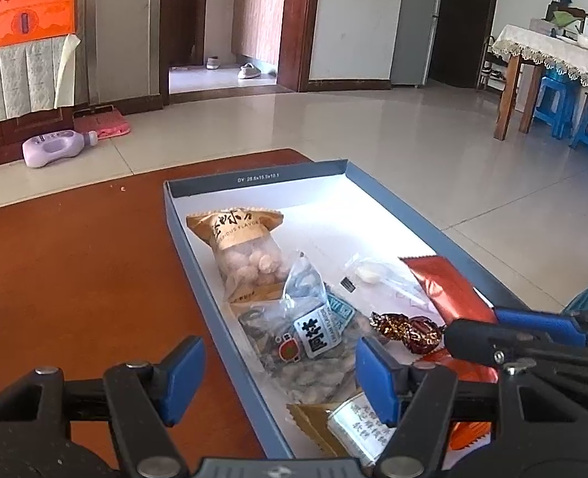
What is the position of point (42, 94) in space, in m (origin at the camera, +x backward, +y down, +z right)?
(-1.386, -0.600, -1.029)

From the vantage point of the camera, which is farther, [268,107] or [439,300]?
[268,107]

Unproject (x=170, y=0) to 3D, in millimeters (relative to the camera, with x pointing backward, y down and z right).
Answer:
(-1841, -1262, -643)

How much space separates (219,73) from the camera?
9.991 ft

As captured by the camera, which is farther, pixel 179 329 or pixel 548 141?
pixel 548 141

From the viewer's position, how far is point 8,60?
121.6 cm

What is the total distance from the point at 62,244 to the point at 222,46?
3.623 meters

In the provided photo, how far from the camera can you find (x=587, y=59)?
1710 mm

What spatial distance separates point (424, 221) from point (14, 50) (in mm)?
1666

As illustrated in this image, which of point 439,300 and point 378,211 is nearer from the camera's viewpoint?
point 439,300

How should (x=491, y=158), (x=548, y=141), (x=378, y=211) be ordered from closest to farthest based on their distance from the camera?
(x=378, y=211), (x=491, y=158), (x=548, y=141)

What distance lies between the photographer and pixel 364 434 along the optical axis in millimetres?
158

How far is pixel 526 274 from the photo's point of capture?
1163mm

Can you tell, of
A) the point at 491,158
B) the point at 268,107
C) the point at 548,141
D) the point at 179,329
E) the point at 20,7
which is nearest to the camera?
the point at 179,329

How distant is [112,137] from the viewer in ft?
5.633

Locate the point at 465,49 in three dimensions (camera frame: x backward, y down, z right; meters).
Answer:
(-3.910, -2.085, 1.888)

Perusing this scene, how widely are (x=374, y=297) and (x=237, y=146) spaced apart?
1.575 metres

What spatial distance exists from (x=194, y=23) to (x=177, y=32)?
0.166 metres

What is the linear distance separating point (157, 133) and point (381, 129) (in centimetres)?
117.1

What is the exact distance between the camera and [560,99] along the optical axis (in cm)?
279.2

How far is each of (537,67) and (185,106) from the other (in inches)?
97.86

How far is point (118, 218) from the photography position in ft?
1.108

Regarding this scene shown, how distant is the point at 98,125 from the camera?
5.606ft
